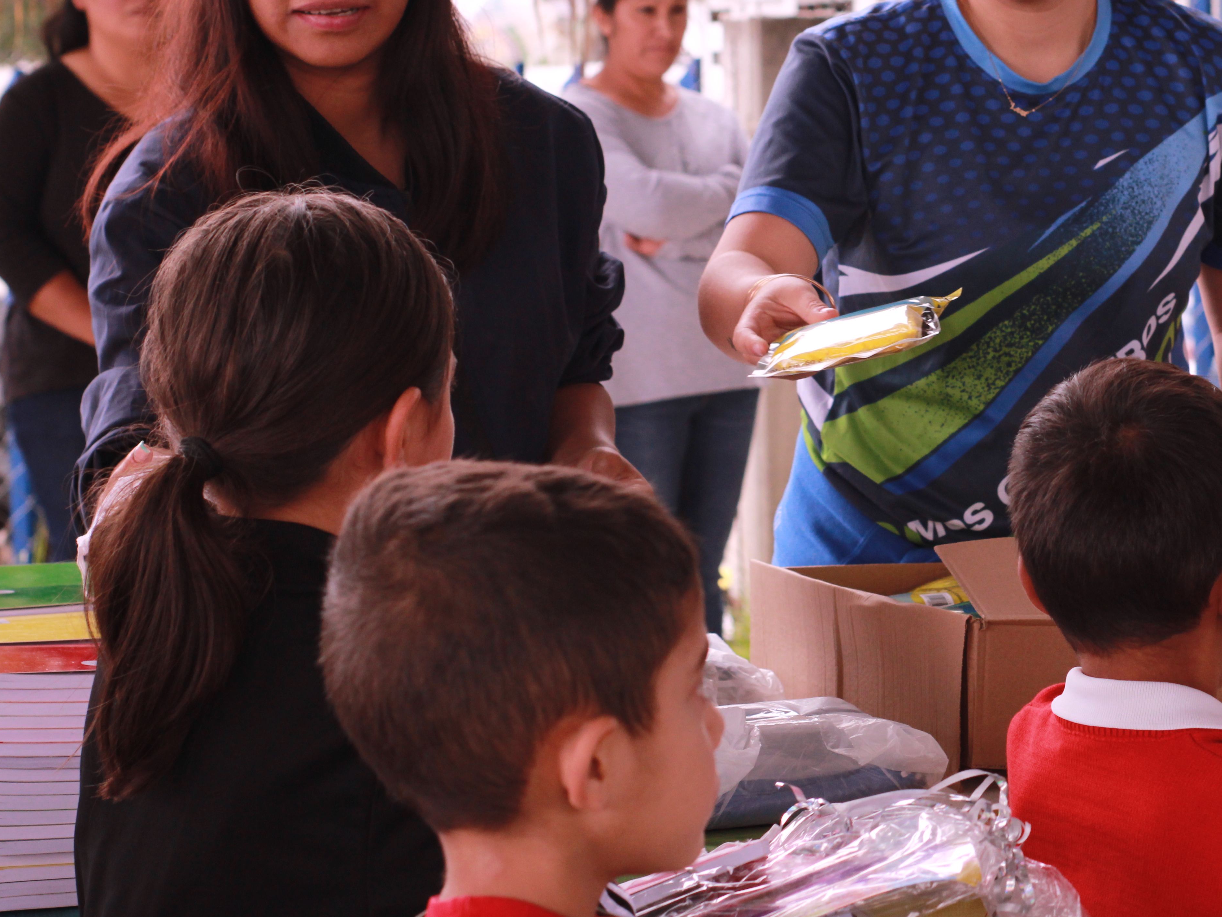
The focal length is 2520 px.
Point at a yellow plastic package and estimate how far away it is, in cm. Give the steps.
Location: (854, 336)
Opposite edges: (751, 371), (959, 293)
Size in the image = sqrt((959 - 751)^2 + (371 - 293)^2) = 222 px
True size ≈ 16.2 cm
Distance from the camera = focal length * true size / size in the image = 2520 * 16.2 / 222 = 183.9 cm
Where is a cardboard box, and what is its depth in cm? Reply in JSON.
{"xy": [961, 648], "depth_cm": 197.1}
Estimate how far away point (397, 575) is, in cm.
147.8
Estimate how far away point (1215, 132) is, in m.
2.34
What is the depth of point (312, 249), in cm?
169.0
